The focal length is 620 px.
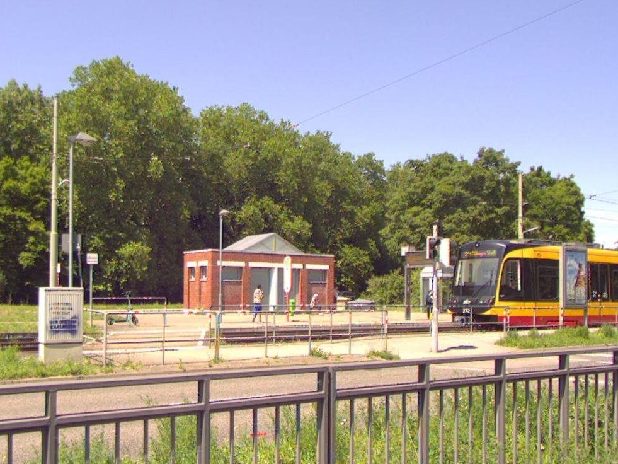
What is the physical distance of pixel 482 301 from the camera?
22.1 metres

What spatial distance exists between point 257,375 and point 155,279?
49.5m

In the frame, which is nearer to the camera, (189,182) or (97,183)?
(97,183)

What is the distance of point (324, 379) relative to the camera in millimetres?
10690

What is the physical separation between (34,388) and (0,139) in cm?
5237

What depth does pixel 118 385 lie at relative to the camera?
9547 millimetres

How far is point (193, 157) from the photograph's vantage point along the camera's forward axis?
67660 millimetres

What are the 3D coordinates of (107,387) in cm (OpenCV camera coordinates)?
(-321, 238, 940)

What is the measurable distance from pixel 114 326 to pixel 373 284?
31.5m

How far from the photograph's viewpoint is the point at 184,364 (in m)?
11.7

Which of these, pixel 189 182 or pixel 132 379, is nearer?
pixel 132 379

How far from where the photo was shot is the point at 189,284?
111ft

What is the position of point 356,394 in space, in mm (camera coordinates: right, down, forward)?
(656, 2237, 8969)

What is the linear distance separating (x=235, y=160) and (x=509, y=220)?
29.0m

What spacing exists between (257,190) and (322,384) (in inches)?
2483

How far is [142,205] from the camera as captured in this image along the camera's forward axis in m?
58.1

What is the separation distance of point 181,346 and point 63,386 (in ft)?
16.3

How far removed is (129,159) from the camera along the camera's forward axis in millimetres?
57824

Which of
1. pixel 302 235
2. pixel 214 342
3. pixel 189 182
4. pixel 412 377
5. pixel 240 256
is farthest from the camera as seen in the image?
pixel 302 235

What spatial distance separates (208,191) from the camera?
66399 millimetres

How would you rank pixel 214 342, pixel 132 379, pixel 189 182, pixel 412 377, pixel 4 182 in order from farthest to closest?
pixel 189 182 > pixel 4 182 > pixel 214 342 > pixel 412 377 > pixel 132 379

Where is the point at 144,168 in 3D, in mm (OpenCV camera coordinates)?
(-15065, -5698, 55695)

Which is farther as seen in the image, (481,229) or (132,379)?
(481,229)
